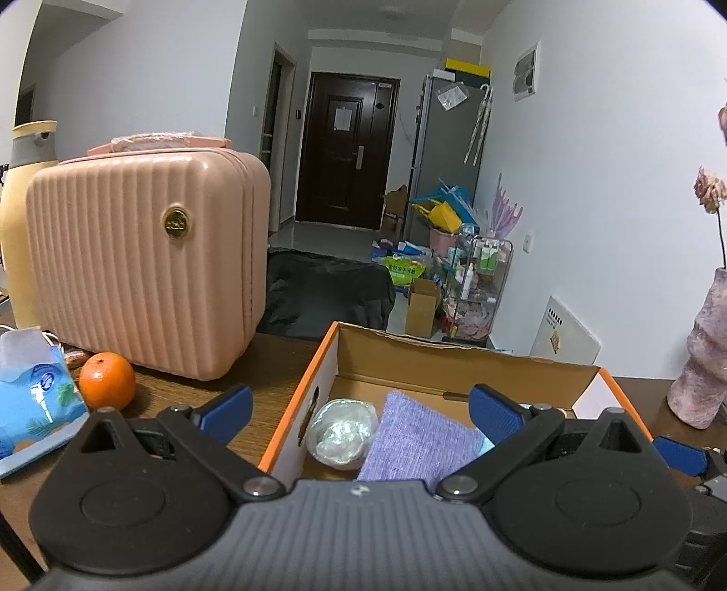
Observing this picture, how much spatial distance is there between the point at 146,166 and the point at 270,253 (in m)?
0.916

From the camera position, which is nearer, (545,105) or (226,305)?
(226,305)

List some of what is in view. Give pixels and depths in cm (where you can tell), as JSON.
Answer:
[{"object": "blue tissue pack", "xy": [31, 400]}, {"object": "folded purple cloth", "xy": [418, 441], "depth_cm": 23.6}, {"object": "pink ribbed suitcase", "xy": [146, 264], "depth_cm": 26.7}, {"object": "cardboard box", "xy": [455, 368], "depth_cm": 36.1}]

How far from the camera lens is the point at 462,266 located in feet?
6.472

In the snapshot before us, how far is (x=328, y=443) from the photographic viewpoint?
0.792 feet

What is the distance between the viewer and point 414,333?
2061 millimetres

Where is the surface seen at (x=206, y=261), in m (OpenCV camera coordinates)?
(-0.132, -0.036, 0.267)

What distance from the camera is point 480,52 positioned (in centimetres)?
259.7

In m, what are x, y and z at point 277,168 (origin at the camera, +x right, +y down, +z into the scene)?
(-0.969, -1.560, 3.629)

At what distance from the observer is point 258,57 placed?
2259 mm

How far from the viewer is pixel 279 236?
386.1cm

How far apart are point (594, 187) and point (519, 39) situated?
59.65 inches

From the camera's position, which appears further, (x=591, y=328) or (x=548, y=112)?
(x=548, y=112)

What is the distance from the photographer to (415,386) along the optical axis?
1.238 feet

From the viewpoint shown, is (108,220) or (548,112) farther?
(548,112)

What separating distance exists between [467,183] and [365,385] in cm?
267.3

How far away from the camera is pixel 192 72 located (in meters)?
1.917

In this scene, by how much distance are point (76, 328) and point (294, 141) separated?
4.205 m
